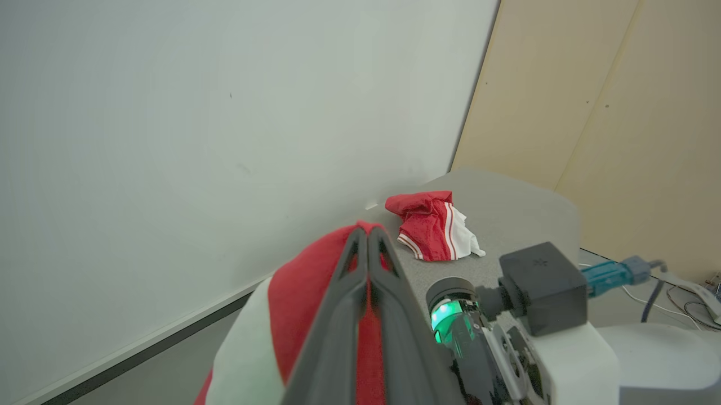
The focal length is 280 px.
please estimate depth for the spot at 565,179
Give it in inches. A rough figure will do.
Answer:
56
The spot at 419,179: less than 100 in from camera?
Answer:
yes
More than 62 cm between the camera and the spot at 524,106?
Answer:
yes
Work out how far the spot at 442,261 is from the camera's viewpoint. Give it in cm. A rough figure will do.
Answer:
58
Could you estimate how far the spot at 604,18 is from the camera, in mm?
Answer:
1123
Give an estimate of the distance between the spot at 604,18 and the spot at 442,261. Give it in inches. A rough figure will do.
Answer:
56
